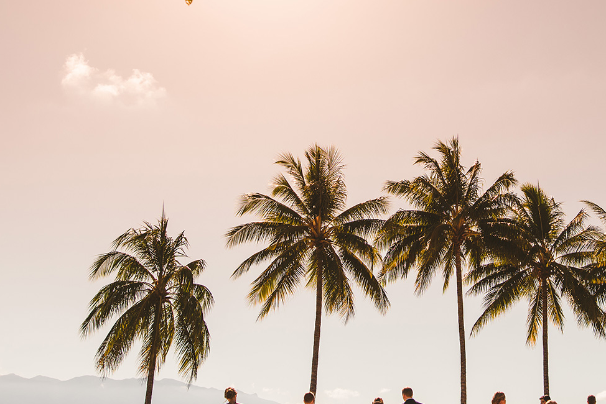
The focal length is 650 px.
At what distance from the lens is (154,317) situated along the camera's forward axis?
3101cm

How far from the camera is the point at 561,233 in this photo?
31735 millimetres

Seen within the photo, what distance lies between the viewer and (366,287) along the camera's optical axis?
101 feet

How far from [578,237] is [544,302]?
3639 millimetres

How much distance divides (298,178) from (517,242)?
1102cm

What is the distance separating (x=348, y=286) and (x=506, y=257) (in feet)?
24.9

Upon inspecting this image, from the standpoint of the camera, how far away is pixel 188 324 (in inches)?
1225

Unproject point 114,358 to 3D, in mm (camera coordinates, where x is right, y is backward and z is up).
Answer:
(-7852, -30450, -6566)

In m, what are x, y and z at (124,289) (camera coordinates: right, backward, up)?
(-7.61, -30.65, -3.66)

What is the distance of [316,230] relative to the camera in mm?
31382

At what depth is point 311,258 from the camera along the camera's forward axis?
31264 millimetres

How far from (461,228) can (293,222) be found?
803 centimetres

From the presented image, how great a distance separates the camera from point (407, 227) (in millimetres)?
30953

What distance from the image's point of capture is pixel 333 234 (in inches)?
1231

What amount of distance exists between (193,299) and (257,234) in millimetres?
3999

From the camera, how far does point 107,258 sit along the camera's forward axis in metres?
30.8

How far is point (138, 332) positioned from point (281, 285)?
6.59m

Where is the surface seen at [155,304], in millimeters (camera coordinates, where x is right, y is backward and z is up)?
(-6371, -30985, -4419)
